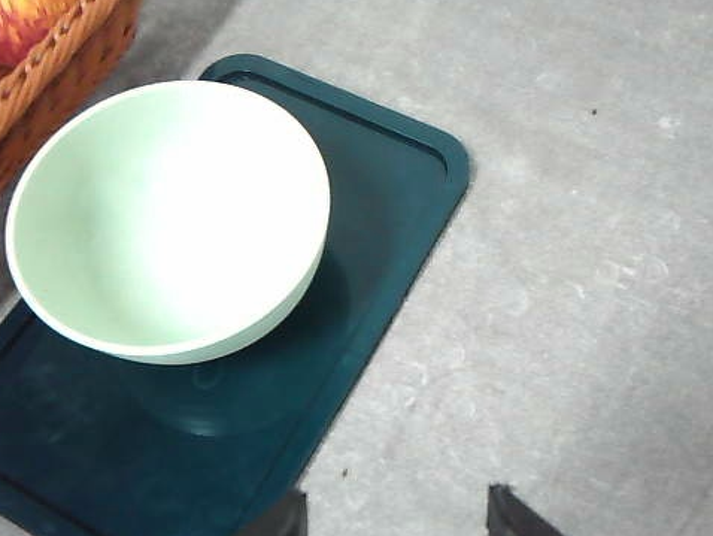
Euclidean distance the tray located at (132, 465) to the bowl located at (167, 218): 0.121 m
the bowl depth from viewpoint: 0.336 m
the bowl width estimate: 0.132 m
